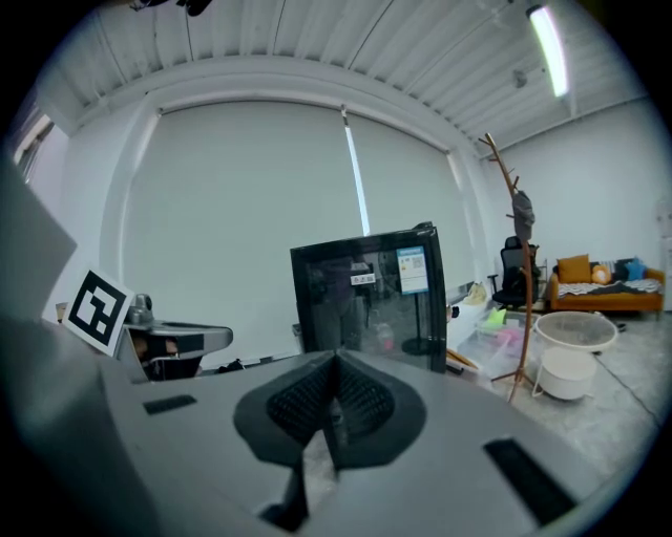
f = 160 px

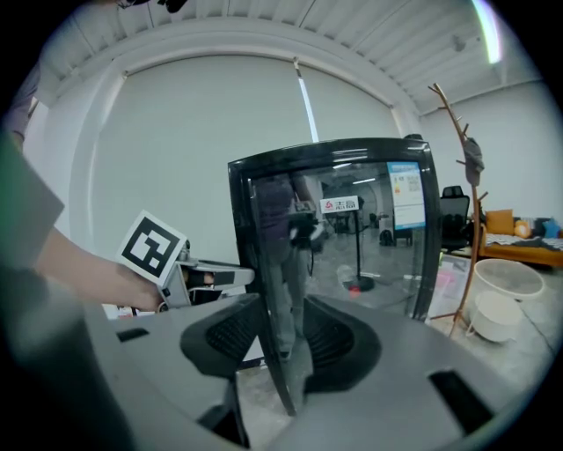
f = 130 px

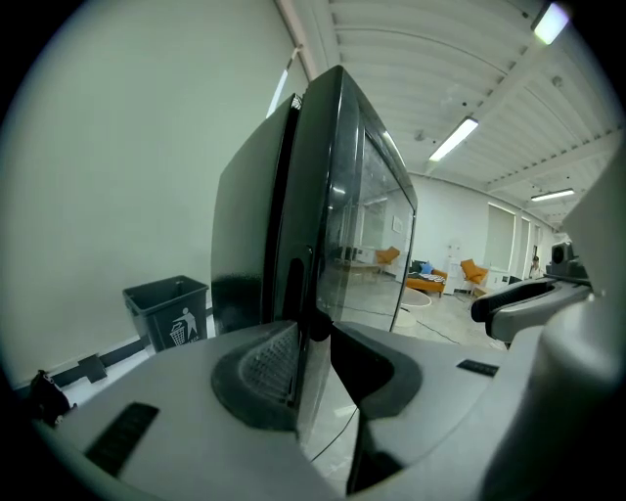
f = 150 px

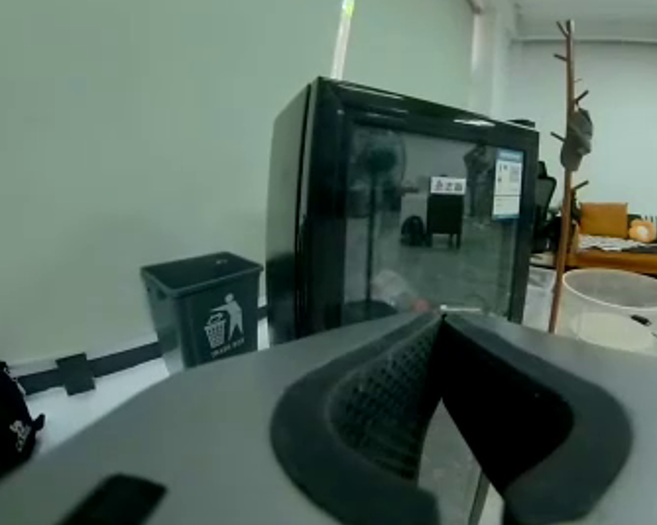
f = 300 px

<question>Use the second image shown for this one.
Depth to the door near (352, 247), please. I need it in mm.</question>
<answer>181 millimeters</answer>
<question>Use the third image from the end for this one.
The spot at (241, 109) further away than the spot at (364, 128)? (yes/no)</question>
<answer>No</answer>
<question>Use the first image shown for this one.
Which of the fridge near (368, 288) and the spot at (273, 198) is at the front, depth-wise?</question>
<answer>The fridge near (368, 288)</answer>
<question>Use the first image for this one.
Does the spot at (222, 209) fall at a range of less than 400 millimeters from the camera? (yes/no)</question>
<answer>No</answer>
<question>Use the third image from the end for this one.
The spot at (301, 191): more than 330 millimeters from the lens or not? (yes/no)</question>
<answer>No</answer>
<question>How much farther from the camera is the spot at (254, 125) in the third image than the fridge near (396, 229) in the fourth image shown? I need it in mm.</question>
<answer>335 millimeters</answer>
